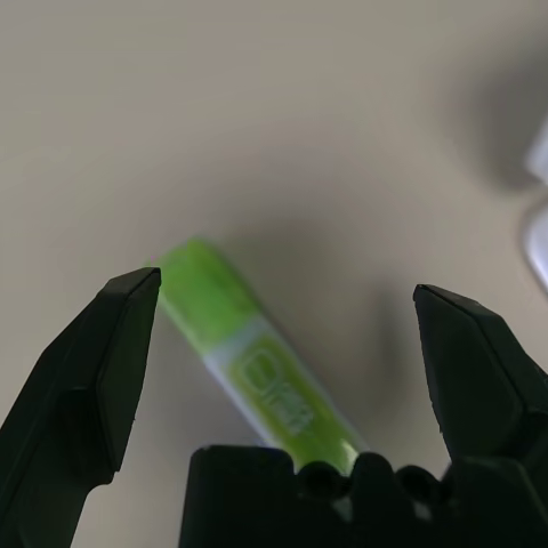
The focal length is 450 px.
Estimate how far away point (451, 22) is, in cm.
16.8
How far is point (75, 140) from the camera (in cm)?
17.6
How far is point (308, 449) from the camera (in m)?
0.13
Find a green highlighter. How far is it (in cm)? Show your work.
Position in the image: (206, 297)
Edges: (223, 387), (283, 341)
Span in the image = √((283 - 223)² + (387 - 341)²) = 76 px
Physical span ≈ 2.3 cm
Distance from the camera = focal length · physical span / span in the image = 450 · 2.3 / 76 = 13.6 cm
